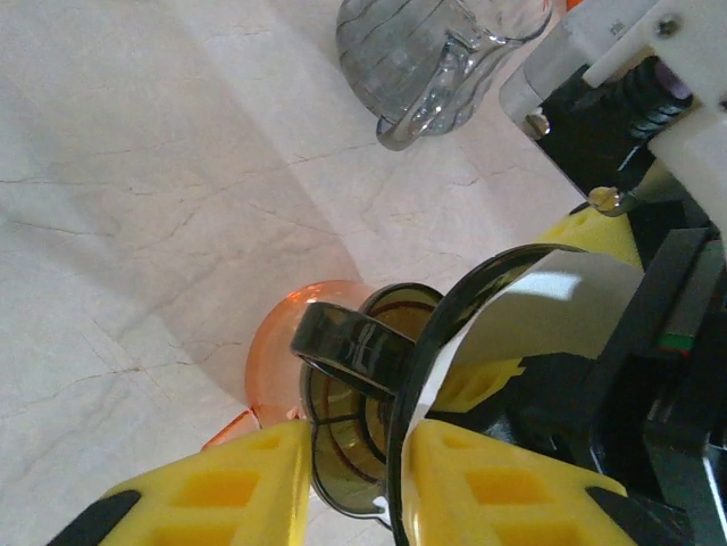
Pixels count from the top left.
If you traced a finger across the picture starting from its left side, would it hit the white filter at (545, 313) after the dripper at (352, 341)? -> yes
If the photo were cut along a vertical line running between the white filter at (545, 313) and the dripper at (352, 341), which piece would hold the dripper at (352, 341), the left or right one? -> left
